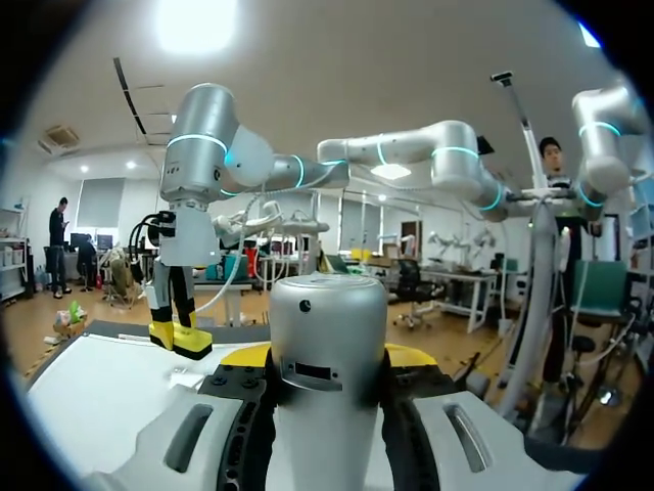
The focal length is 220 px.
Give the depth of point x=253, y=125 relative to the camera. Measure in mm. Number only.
2481

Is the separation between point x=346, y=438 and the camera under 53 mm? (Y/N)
N

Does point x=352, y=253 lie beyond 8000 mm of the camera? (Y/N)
N

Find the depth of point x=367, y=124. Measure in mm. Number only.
2429

